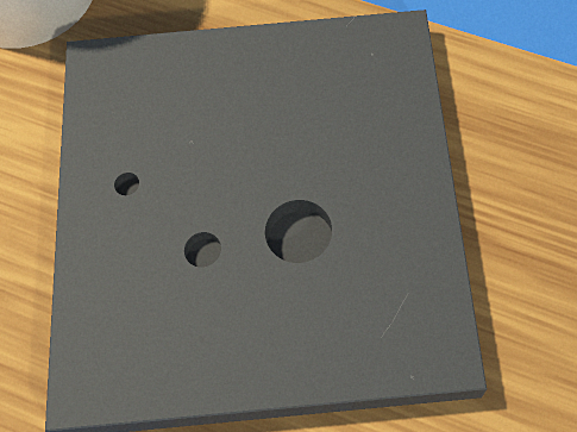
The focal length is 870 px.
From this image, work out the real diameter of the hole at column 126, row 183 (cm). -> 0.9
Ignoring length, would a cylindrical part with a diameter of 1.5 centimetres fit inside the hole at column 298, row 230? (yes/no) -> Yes.
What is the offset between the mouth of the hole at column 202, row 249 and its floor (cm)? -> 0.7
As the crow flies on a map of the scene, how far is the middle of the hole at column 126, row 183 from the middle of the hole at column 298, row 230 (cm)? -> 6.8
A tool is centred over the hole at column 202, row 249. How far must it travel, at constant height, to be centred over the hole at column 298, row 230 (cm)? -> 3.5
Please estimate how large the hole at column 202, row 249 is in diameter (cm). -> 1.3
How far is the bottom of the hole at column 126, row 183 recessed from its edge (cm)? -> 0.7
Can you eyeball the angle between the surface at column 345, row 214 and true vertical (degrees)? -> 90
